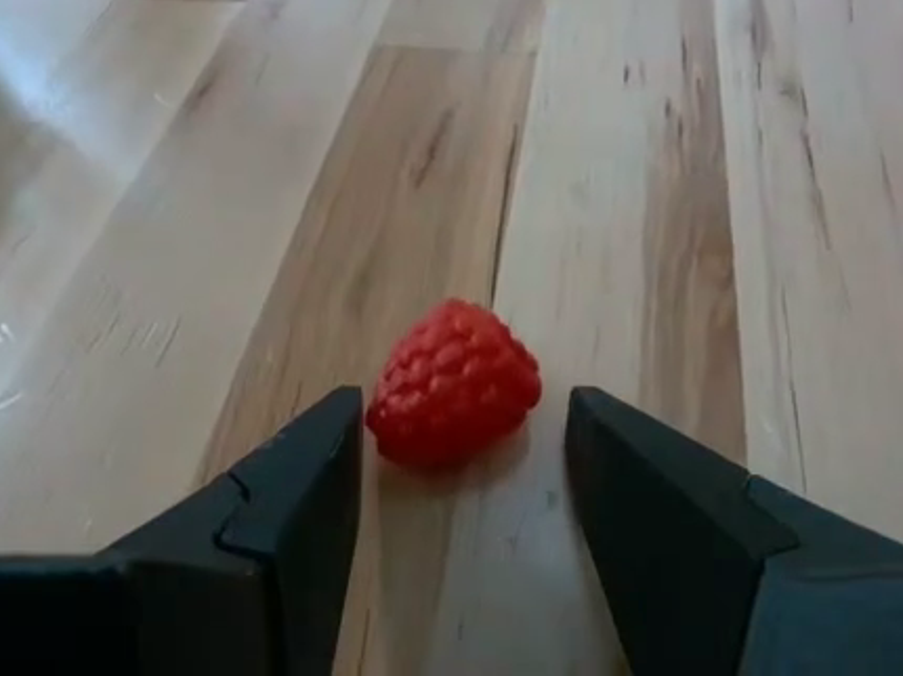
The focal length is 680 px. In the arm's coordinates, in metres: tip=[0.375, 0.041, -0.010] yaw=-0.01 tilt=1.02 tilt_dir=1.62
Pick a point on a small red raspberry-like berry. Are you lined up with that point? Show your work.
Small red raspberry-like berry: pixel (454, 383)
Going straight down, the gripper lands at: (478, 423)
Error right in the image ≈ -0.003 m
Error up in the image ≈ 0.002 m
Image right, in the arm's axes = (cos(yaw), sin(yaw)) = (cos(-0.01), sin(-0.01)) = (1.000, -0.010)
Image up, in the arm's axes = (-sin(yaw), cos(yaw)) = (0.010, 1.000)
Move = error right × image right + error up × image up = -0.003 × (1.000, -0.010) + 0.002 × (0.010, 1.000) = (-0.003, 0.002) m
New position = tip + move = (0.375, 0.041) + (-0.003, 0.002) = (0.372, 0.043) m
Length of the move = √((-0.003)² + 0.002²) = 0.004 m
Lined up (within 0.02 m)? 0.004 < 0.02, so yes
